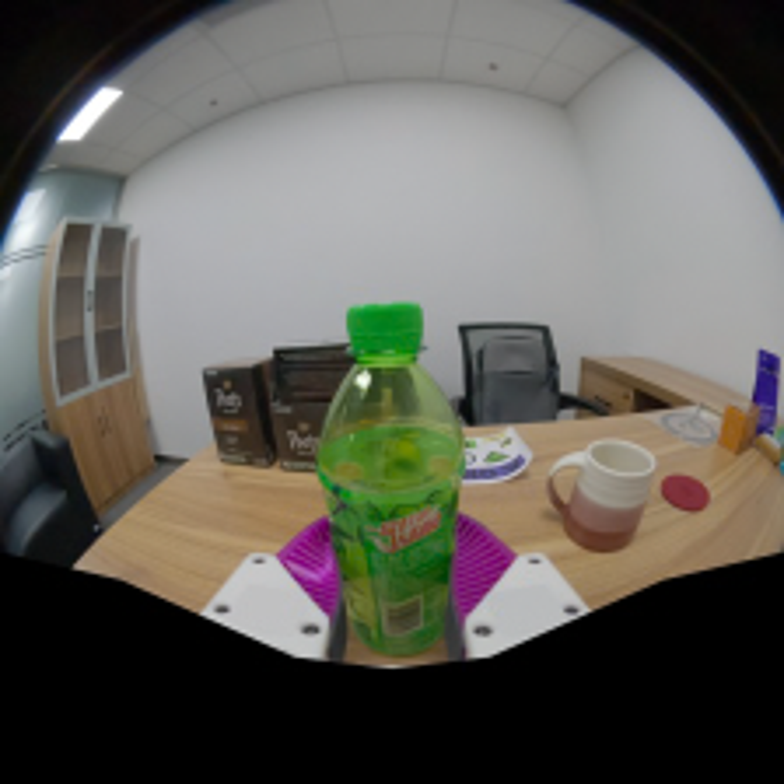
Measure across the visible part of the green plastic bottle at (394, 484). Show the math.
Actual span ≈ 4.6 cm
Opposite edges: (323, 484), (460, 484)
Span in pixels = 460 - 323 = 137 px
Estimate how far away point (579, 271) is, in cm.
146.8
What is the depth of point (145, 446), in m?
1.910
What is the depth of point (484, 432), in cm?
49.4
